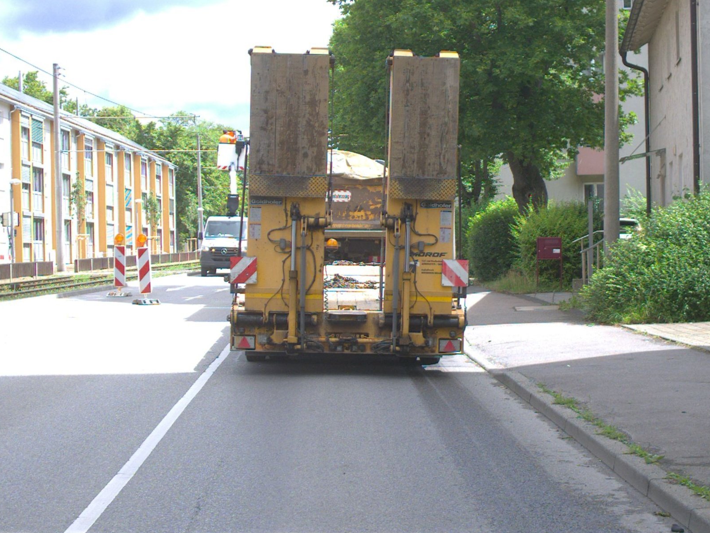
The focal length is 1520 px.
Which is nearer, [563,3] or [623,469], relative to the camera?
[623,469]

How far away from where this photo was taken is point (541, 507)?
28.7 feet

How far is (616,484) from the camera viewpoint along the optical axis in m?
9.59

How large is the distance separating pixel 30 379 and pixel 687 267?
10466 millimetres

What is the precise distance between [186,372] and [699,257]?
29.2ft

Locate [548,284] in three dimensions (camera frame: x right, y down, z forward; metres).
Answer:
(4.41, 0.40, 34.73)

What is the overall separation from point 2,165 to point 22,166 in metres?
3.53

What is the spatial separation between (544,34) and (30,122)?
154ft

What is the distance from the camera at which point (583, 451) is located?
36.5ft

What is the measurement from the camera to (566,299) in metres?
30.9

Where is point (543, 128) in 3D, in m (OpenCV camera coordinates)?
(4.76, -3.48, 38.61)

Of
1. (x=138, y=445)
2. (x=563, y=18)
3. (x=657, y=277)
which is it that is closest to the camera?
(x=138, y=445)

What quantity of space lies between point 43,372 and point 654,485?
9.57 meters

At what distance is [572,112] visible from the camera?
127ft

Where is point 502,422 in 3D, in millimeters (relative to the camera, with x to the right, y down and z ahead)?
(1223, 1284, 12677)

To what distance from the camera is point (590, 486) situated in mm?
9560

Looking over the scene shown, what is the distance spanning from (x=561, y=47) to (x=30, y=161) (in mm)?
48059

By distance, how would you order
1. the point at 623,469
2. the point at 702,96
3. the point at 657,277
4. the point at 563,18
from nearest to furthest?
the point at 623,469, the point at 657,277, the point at 702,96, the point at 563,18

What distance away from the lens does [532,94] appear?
40723mm

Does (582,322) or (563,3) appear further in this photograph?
(563,3)

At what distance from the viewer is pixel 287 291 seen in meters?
15.9

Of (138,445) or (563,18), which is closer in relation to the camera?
(138,445)

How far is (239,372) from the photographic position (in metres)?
17.1
